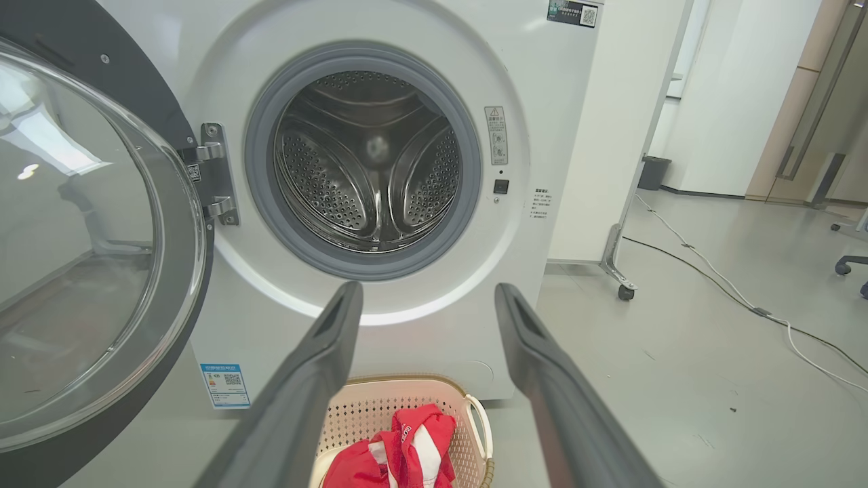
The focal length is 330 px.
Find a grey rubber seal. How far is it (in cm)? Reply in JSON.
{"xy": [348, 56], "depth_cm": 41.3}
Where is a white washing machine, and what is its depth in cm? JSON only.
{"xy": [329, 185], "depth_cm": 80.1}
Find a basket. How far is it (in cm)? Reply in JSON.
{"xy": [366, 402], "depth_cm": 58.0}
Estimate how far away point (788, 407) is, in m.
0.768
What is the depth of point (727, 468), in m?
0.617
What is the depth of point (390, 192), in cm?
83.1
